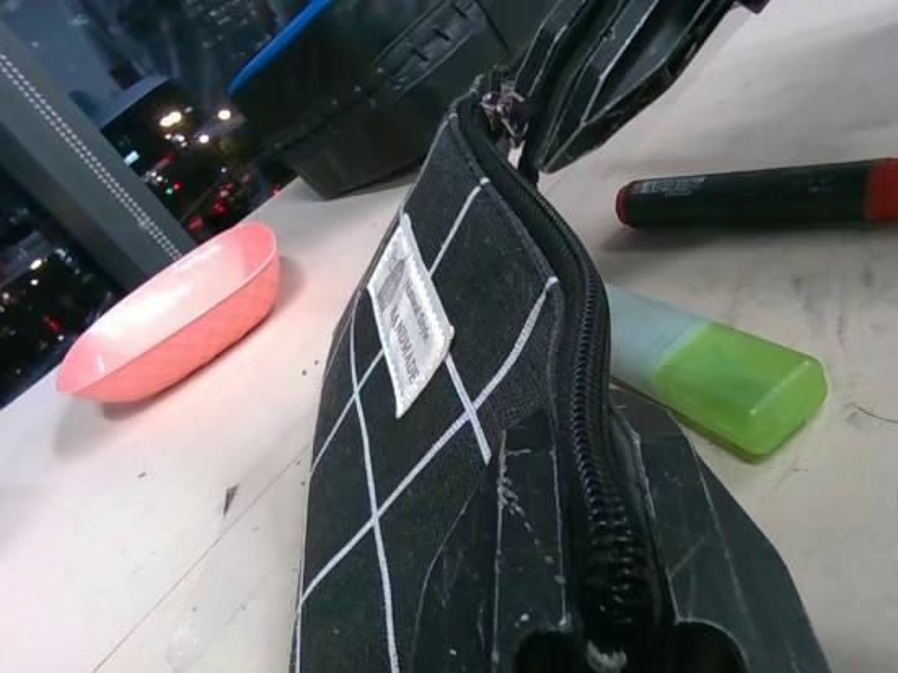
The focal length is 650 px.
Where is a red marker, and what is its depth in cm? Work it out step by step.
Position in the image: (815, 191)
Edges: (810, 164), (815, 224)
Apparent span = sqrt((815 - 810)^2 + (224 - 164)^2) = 60 px
Physical span: about 1.8 cm
Depth = focal length * physical span / apparent span = 650 * 1.8 / 60 = 19.5 cm
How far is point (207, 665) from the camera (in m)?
0.178
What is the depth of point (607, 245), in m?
0.250
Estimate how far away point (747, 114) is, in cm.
27.4
